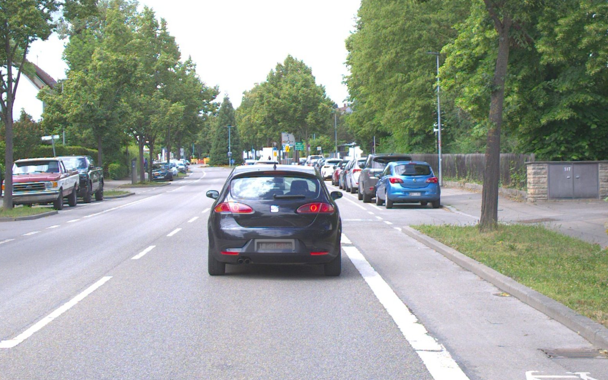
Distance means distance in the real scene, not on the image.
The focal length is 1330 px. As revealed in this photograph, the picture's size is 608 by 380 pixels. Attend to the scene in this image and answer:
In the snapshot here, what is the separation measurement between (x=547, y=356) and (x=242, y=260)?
613cm

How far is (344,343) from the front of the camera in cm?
1112

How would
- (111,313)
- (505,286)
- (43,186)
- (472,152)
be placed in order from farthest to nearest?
(472,152)
(43,186)
(505,286)
(111,313)

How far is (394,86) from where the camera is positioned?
217 feet

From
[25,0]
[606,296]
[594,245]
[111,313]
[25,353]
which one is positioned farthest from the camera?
[25,0]

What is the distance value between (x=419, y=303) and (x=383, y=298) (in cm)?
58

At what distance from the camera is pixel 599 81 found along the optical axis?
1543 inches

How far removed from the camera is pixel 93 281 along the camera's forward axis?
16.4 metres

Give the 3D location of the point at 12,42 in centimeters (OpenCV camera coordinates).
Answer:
(-870, -437, 3956)

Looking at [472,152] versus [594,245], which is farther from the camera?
[472,152]

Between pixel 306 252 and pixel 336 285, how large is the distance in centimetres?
55

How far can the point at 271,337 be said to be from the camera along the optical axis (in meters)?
11.4

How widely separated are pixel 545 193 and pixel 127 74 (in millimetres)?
28415

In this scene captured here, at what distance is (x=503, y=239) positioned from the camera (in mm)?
23832

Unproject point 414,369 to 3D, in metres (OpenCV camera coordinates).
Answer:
(0.81, 1.30, 9.76)

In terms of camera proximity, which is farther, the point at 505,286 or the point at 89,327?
the point at 505,286

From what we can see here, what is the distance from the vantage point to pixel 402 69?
67752 millimetres

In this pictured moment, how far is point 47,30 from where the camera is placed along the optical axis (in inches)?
1551

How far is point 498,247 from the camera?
71.3ft

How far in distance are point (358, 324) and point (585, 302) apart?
8.21 ft

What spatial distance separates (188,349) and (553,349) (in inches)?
118

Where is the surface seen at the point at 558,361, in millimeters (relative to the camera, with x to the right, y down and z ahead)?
(1964, 1313, 10322)
